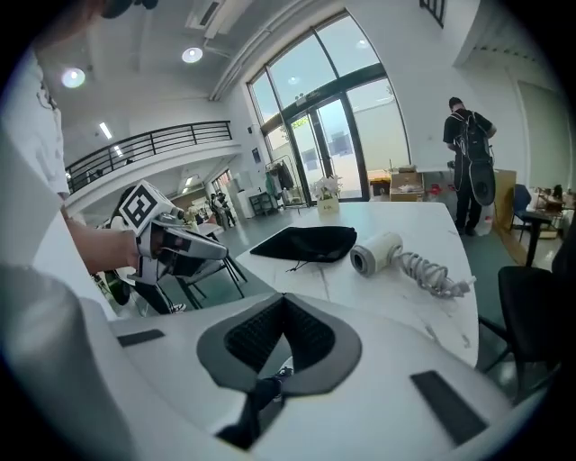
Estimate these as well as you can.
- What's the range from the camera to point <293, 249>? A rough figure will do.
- approx. 0.4 m
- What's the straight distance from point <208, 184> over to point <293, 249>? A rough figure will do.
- approx. 6.2 m
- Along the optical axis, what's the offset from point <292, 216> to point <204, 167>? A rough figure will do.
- approx. 1.0 m
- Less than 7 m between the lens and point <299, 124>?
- yes
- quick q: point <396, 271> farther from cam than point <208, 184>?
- no
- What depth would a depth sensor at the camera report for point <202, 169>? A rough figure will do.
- approx. 4.6 m
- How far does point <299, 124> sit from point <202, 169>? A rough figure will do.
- approx. 4.0 m
